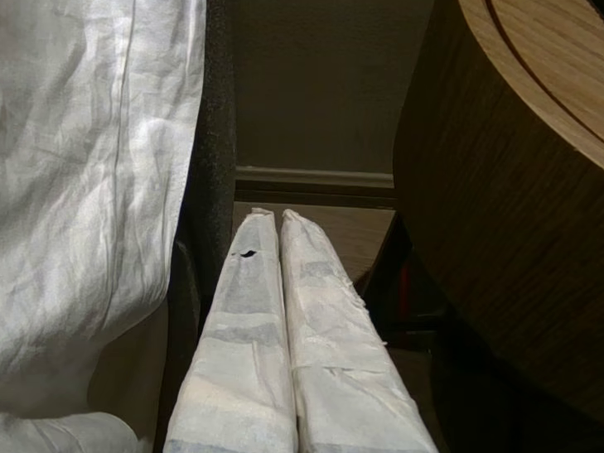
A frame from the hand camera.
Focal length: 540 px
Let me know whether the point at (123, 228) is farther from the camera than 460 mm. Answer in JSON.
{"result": false}

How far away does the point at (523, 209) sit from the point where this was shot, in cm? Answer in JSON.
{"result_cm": 26.8}

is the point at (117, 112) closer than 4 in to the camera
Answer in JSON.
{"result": false}

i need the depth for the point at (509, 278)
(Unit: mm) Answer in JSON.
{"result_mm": 296}

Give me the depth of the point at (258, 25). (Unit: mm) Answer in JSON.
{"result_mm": 648}

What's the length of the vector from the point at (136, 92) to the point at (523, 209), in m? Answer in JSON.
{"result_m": 0.187}

